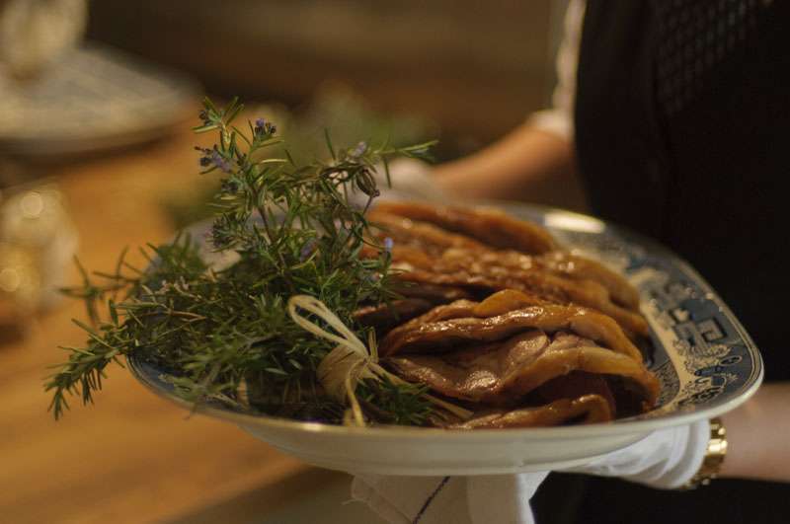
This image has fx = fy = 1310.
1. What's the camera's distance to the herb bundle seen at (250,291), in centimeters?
Estimated at 79.8 cm.
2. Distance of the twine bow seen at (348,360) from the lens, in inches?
Somewhere near 30.0 in.
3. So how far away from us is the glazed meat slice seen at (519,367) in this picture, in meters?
Estimated at 0.763 m.
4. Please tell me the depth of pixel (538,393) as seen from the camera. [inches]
It's roughly 30.7 in from the lens.
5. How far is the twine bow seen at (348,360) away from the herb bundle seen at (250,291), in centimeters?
Approximately 8.1 cm.
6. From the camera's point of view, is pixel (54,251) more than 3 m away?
No
